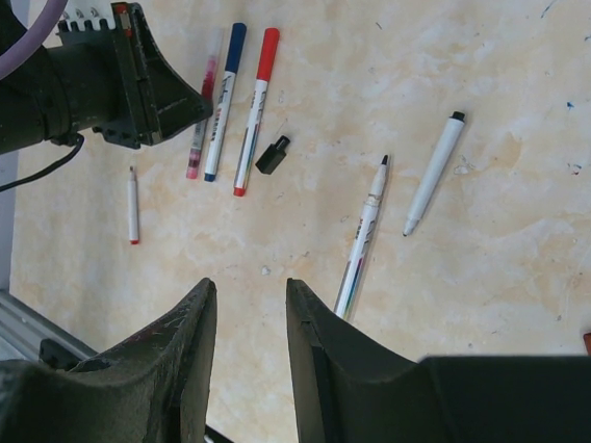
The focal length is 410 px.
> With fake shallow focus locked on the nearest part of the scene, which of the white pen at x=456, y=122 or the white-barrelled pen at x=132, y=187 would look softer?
the white-barrelled pen
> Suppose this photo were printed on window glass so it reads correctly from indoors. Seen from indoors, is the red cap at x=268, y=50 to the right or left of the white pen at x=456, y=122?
left
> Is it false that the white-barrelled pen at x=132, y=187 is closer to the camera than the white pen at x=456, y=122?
yes
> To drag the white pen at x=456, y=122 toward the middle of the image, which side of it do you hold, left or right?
left
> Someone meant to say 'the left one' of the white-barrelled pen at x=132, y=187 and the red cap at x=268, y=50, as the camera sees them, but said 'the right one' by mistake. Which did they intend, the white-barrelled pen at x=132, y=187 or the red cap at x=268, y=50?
the white-barrelled pen
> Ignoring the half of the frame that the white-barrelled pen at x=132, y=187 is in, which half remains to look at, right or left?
right
